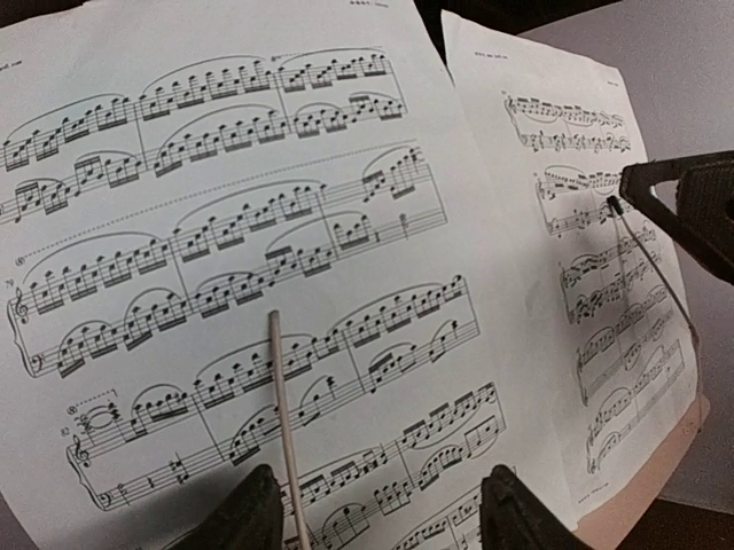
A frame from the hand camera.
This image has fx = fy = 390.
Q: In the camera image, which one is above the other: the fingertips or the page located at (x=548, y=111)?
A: the page located at (x=548, y=111)
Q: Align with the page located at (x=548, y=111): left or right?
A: right
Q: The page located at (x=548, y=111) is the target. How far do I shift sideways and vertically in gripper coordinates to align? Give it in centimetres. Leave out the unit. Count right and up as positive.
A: (9, 10)
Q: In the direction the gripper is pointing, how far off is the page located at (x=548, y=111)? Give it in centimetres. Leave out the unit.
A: 15
